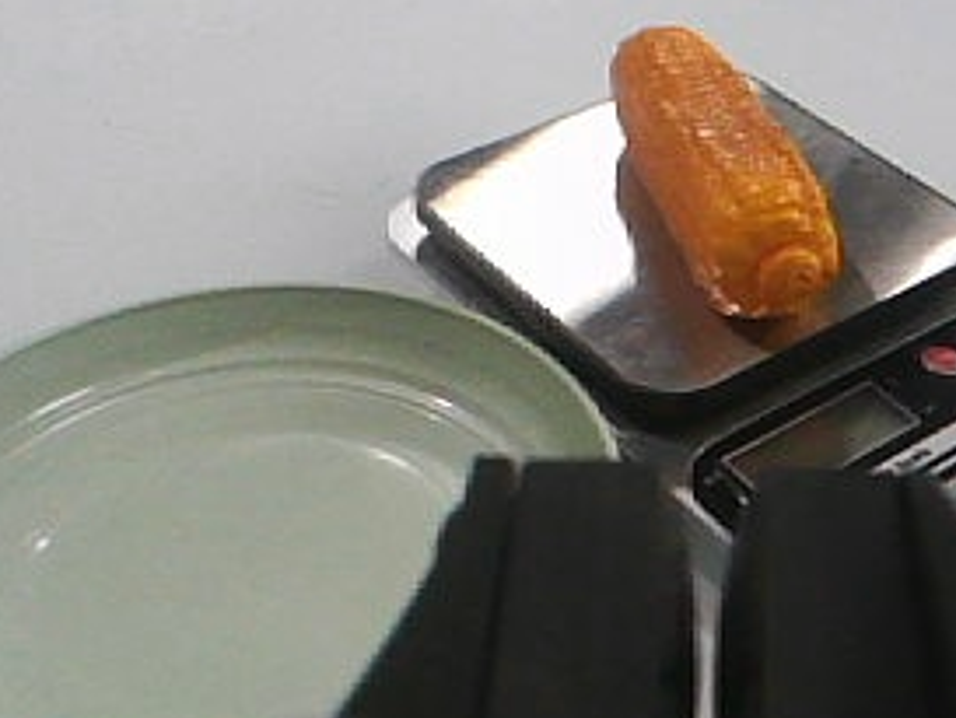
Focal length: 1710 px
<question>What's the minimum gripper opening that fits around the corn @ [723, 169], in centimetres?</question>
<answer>Maybe 4.5 cm.</answer>
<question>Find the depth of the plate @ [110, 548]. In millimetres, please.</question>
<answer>Approximately 441 mm.</answer>
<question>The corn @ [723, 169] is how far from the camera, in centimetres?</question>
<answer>Depth: 47.6 cm.</answer>
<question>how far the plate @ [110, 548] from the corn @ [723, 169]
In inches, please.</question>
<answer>7.4 in</answer>
